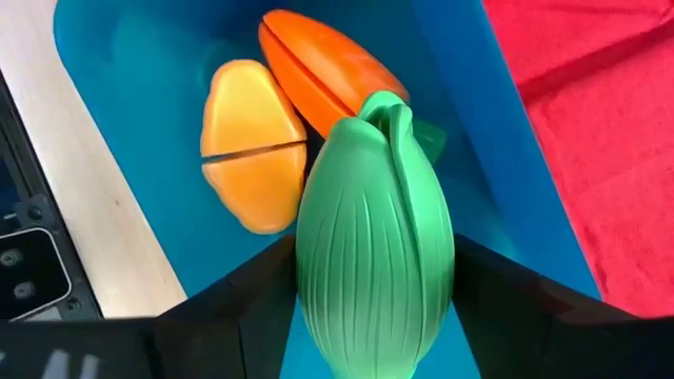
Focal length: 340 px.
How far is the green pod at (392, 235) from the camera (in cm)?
8.6
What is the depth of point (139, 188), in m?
0.12
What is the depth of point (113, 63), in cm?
12.7
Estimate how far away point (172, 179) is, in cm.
13.3
